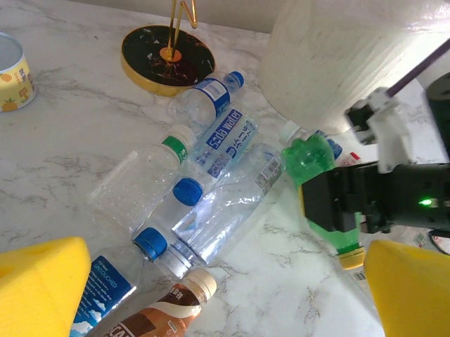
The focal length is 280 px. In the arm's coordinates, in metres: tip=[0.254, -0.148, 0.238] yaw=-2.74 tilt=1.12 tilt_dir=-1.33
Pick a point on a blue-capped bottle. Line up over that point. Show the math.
Blue-capped bottle: pixel (102, 288)
Where the gripper would land: (161, 308)
Error right in the picture ≈ -0.052 m
Error up in the picture ≈ 0.011 m
Picture right, in the arm's axes = (cos(yaw), sin(yaw)) = (cos(-2.74), sin(-2.74)) = (-0.920, -0.391)
Picture up, in the arm's axes = (-sin(yaw), cos(yaw)) = (0.391, -0.920)
Move = error right × picture right + error up × picture up = -0.052 × (-0.920, -0.391) + 0.011 × (0.391, -0.920) = (0.052, 0.010) m
Target = tip + move = (0.254, -0.148) + (0.052, 0.010) = (0.306, -0.138) m
Distance to move = √(0.052² + 0.010²) = 0.053 m
Lined up before the move (within 0.02 m)? 0.053 ≥ 0.02, so no
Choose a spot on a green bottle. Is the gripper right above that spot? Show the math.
Green bottle: pixel (308, 157)
Where the gripper would land: (161, 308)
Error right in the picture ≈ 0.159 m
Error up in the picture ≈ 0.181 m
Picture right, in the arm's axes = (cos(yaw), sin(yaw)) = (cos(-2.74), sin(-2.74)) = (-0.920, -0.391)
Picture up, in the arm's axes = (-sin(yaw), cos(yaw)) = (0.391, -0.920)
Move = error right × picture right + error up × picture up = 0.159 × (-0.920, -0.391) + 0.181 × (0.391, -0.920) = (-0.076, -0.229) m
Target = tip + move = (0.254, -0.148) + (-0.076, -0.229) = (0.178, -0.377) m
Distance to move = √((-0.076)² + (-0.229)²) = 0.241 m
Lined up (within 0.02 m)? 0.241 ≥ 0.02, so no
